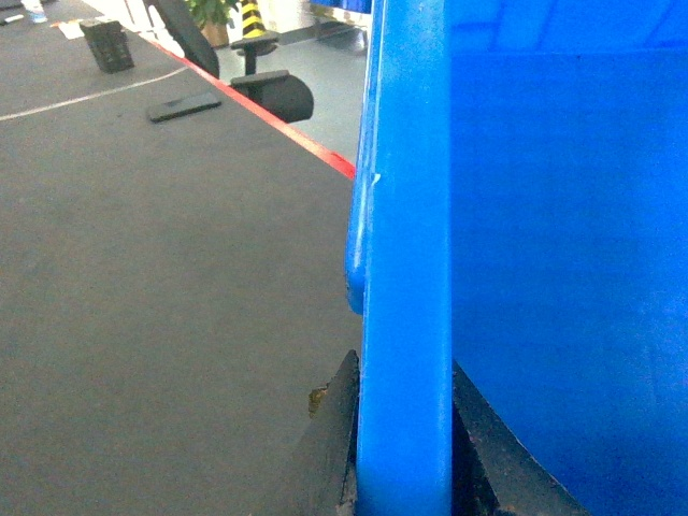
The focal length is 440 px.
In the real scene, the point at [390, 186] and the point at [404, 252] are separated by 14 millimetres, point to point.
Of the point at [214, 155] and the point at [486, 276], the lower depth value goes to the point at [486, 276].
The z-distance from the camera to the point at [239, 184] is 748 millimetres.
The point at [390, 186] sits 82 millimetres from the camera.
The point at [386, 425] is at a depth of 69 millimetres.
Checking the point at [404, 252] against the point at [84, 443], the one with less depth is the point at [404, 252].
The distance from the point at [239, 184] to the point at [386, 425] is 729 millimetres.
